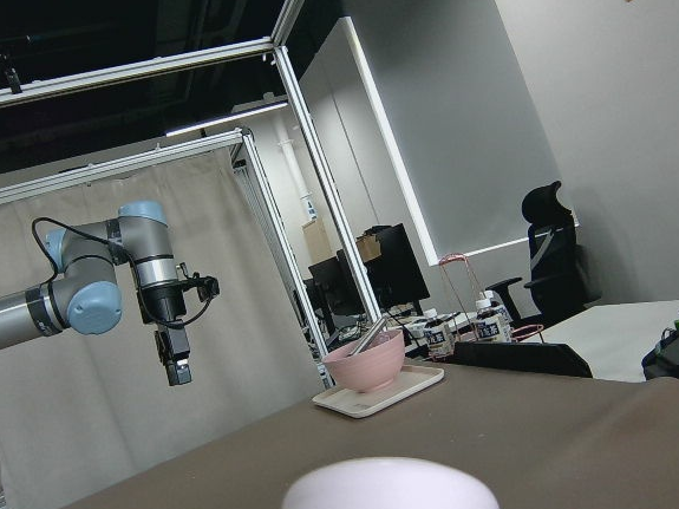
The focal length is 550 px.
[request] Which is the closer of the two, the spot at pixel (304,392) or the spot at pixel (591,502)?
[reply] the spot at pixel (591,502)
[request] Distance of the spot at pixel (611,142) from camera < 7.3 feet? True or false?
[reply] false
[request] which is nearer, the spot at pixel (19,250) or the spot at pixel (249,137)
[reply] the spot at pixel (19,250)
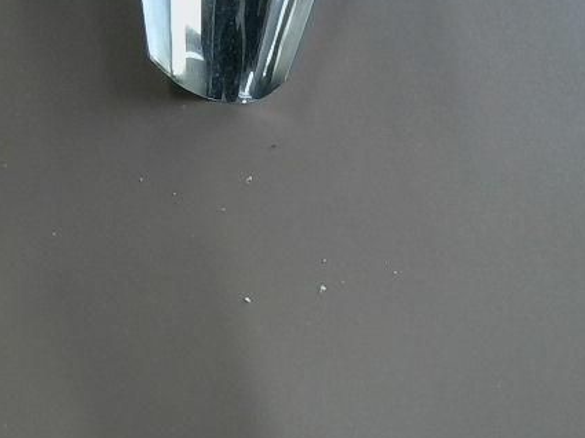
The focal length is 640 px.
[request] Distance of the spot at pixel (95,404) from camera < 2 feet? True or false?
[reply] true
